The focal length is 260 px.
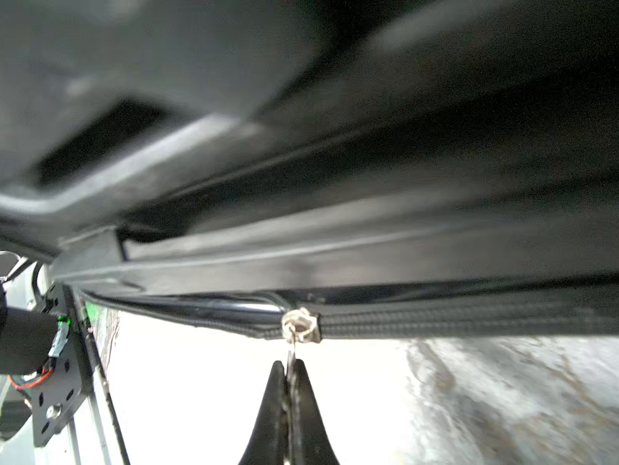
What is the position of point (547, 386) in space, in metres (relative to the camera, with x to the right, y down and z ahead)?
(0.113, 0.068, 0.132)

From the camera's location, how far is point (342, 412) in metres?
0.160

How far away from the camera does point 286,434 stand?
6.4 centimetres

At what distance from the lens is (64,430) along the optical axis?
243 mm

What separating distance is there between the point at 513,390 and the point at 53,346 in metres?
0.419

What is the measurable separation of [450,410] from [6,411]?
1.375 feet

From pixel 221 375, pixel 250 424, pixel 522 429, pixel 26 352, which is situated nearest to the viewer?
pixel 522 429

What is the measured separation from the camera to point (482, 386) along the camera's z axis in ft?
0.464

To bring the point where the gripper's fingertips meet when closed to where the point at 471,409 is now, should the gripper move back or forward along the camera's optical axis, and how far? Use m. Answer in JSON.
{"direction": "forward", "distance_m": 0.044}

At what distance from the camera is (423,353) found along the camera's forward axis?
0.158 metres

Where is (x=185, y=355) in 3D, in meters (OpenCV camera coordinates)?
(-0.112, 0.102, 0.226)

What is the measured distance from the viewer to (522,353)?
14.0 centimetres

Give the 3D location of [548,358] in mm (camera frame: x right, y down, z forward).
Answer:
(116, 57, 136)

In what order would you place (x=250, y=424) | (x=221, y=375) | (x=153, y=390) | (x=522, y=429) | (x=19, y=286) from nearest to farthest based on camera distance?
(x=522, y=429), (x=250, y=424), (x=221, y=375), (x=153, y=390), (x=19, y=286)

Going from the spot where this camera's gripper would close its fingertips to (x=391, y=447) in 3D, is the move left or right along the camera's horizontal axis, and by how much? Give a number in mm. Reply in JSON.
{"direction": "right", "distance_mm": 49}

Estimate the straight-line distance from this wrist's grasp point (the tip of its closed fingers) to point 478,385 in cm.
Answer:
10.7

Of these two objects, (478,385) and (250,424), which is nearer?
(478,385)

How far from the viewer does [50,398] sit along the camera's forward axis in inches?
10.05

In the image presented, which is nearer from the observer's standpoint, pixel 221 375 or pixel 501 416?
pixel 501 416

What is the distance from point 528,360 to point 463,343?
27mm

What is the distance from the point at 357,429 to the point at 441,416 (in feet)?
0.152

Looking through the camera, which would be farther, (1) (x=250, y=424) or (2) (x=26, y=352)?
(2) (x=26, y=352)

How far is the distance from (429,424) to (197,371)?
0.174 metres

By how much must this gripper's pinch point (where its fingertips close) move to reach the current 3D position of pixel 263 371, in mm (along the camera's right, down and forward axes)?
(-29, 45, 96)

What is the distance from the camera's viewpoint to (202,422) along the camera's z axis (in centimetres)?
19.4

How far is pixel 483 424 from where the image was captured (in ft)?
0.444

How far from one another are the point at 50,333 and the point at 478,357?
1.351 ft
